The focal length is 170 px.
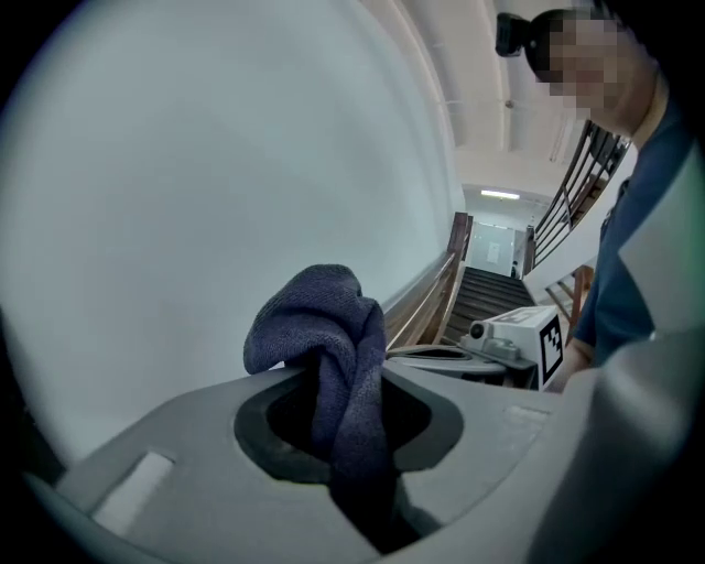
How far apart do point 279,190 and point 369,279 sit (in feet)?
1.10

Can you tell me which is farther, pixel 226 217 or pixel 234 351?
pixel 234 351

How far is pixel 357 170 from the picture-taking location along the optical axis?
334mm

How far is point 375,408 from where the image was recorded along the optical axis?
7.6 cm

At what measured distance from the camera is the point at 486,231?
4840mm

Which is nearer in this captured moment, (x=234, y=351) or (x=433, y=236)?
(x=234, y=351)

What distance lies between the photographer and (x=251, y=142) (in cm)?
16.4

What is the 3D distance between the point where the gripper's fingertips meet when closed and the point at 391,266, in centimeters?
50.4

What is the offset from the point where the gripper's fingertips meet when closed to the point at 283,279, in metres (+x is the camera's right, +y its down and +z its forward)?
(-0.124, -0.056, 0.156)

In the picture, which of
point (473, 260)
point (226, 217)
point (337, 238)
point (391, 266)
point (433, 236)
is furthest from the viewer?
point (473, 260)

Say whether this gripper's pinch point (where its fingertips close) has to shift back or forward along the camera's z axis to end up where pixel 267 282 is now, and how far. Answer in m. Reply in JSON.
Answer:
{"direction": "forward", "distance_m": 0.135}

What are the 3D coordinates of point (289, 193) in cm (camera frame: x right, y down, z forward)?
(-9.9, -13.7, 23.3)

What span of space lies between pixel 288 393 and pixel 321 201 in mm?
297

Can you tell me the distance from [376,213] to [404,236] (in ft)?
0.78

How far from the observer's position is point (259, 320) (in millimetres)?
92

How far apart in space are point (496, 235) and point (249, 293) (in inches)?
274.32

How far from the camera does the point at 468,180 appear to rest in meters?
3.90

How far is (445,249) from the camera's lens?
1.54 meters

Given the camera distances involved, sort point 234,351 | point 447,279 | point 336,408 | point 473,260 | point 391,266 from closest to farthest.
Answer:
point 336,408
point 234,351
point 391,266
point 447,279
point 473,260

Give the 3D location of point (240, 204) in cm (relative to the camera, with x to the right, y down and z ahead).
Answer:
(-14.7, -10.1, 18.4)

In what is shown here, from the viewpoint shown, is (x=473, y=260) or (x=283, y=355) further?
(x=473, y=260)

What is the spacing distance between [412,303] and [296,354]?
55.5cm

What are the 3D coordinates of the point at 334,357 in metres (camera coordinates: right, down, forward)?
(-0.010, 0.042, 0.086)

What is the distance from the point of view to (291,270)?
10.84 inches

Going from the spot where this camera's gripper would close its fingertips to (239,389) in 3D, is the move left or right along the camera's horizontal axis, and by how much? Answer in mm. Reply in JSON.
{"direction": "left", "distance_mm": 60}

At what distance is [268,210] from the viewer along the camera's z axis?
216 mm

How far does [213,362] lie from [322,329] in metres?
0.24
